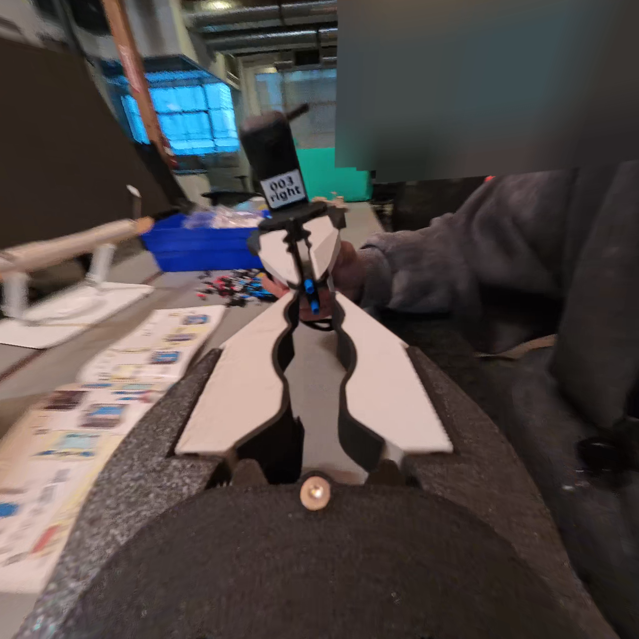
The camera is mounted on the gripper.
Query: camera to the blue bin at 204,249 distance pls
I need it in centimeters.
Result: 62.2
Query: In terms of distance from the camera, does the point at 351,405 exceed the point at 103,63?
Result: No.
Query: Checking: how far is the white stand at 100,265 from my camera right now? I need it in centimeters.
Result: 53.1
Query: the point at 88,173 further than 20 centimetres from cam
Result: Yes.
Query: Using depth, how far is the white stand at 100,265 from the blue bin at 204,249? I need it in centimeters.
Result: 19.8
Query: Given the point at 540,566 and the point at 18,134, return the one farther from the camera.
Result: point at 18,134
